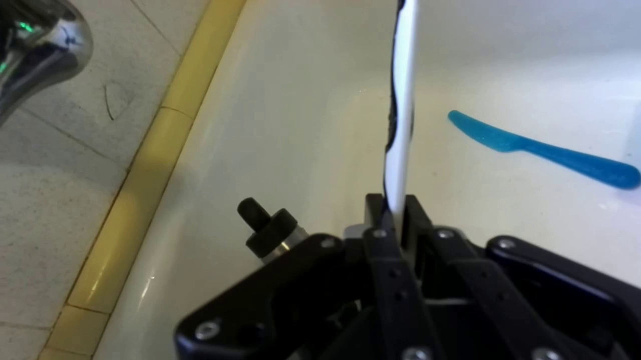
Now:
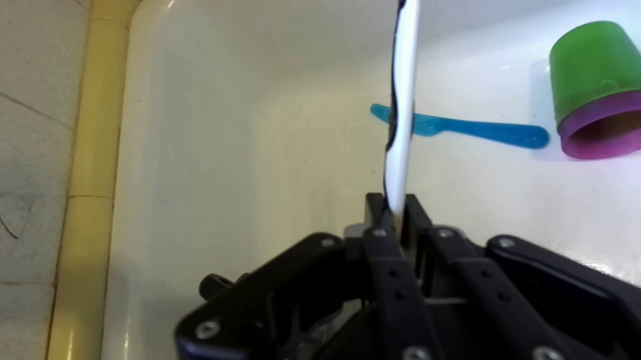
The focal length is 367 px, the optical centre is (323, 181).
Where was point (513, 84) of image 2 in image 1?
[612, 119]
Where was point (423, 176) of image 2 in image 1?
[484, 191]
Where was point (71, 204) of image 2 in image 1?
[161, 113]
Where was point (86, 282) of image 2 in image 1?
[152, 177]
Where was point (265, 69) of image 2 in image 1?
[357, 57]
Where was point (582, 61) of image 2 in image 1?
out of view
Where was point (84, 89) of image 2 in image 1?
[199, 28]
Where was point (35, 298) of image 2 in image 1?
[110, 173]
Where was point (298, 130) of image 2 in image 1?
[372, 121]
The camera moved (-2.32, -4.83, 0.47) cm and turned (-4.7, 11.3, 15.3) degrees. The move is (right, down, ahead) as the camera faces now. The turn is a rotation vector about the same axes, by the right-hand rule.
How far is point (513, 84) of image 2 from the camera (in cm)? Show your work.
Match in image 1: (612, 119)
Lens distortion: small
Without the rotation = (612, 119) rotated by (4.7, -11.3, -15.3) degrees = (488, 38)
Parallax in y = 38 - 84 = -46 px
Pixels from centre = 38 - 181 = -143 px
Depth = (focal length · move down - pixels from centre · move ahead) / parallax = (367 · (-4.83) - (-143) · 0.47) / (-46) = (-1772.61 - (-67.21)) / (-46) = -1705.4 / (-46) = 37.1 cm
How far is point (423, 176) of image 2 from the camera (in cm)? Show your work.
Match in image 1: (484, 191)
Lens distortion: small
Without the rotation = (484, 191) rotated by (4.7, -11.3, -15.3) degrees = (398, 130)
Parallax in y = 130 - 176 = -46 px
Pixels from centre = 130 - 181 = -51 px
Depth = (focal length · move down - pixels from centre · move ahead) / parallax = (367 · (-4.83) - (-51) · 0.47) / (-46) = (-1772.61 - (-23.97)) / (-46) = -1748.64 / (-46) = 38.0 cm
